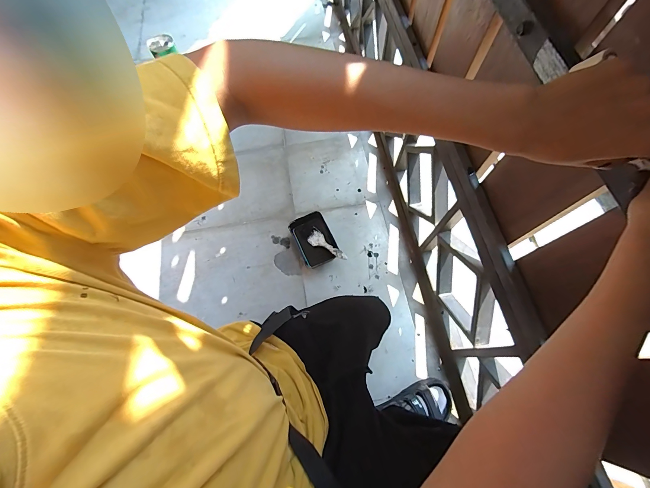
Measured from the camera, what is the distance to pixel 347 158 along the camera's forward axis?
3.616 ft

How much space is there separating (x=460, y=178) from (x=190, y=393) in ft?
1.957

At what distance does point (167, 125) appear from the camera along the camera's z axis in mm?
206

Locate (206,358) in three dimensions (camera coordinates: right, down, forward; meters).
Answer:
(-0.114, 0.110, 0.284)

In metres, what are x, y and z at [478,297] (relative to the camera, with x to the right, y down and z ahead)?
(0.325, 0.113, 0.624)

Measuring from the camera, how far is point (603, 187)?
35.6cm

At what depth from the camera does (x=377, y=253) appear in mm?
962

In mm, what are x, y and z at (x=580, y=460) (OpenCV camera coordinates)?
(171, 145, 197)

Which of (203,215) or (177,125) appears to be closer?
(177,125)

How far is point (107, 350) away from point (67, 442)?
0.056 meters

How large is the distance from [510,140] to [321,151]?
934mm

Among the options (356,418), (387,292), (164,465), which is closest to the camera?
(164,465)

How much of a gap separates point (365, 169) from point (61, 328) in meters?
1.009

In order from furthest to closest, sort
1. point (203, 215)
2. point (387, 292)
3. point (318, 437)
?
point (203, 215)
point (387, 292)
point (318, 437)

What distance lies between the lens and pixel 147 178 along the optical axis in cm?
22.2

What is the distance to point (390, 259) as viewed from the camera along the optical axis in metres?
0.952

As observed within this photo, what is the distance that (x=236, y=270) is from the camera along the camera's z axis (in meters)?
0.952

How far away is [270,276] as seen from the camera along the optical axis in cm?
94.5

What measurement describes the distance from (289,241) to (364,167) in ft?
1.300

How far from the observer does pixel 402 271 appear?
3.086 ft

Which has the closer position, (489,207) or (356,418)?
(356,418)

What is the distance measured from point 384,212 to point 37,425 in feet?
3.169

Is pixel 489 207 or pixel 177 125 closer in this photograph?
pixel 177 125
